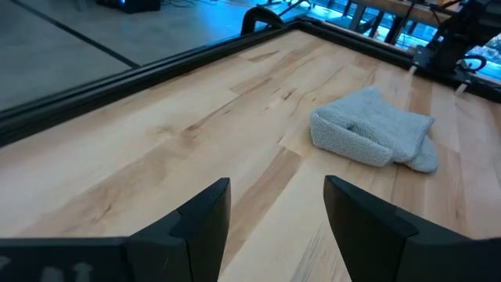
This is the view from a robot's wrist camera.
Question: Robot, how far are your fingertips from the grey cloth at (371, 132)? No need to be exact.
Answer: around 0.23 m

